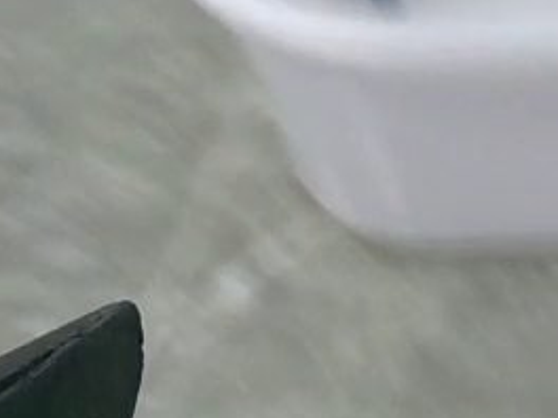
Depth-wise, how much farther is the surface at (396, 288) than the surface at (455, 96)? It's 0.100 meters deeper.
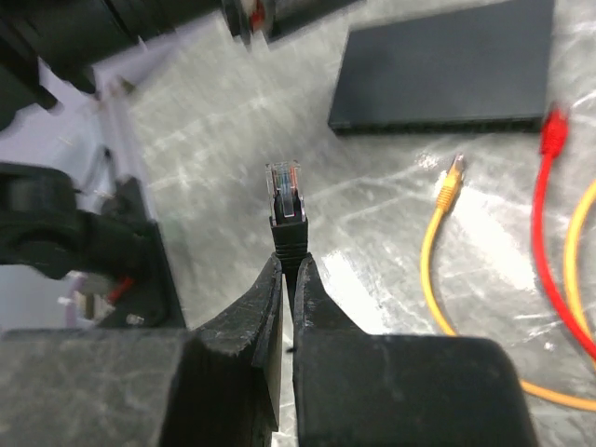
Depth-wise, how much farther is the surface at (232, 45) than the surface at (438, 268)? It's 0.189 meters deeper.
